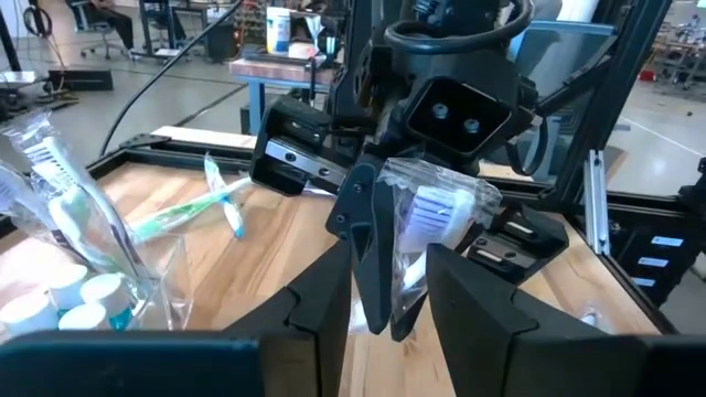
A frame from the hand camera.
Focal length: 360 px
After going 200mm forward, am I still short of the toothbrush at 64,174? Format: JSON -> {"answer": false}
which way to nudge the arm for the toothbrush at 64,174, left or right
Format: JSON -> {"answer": "left"}
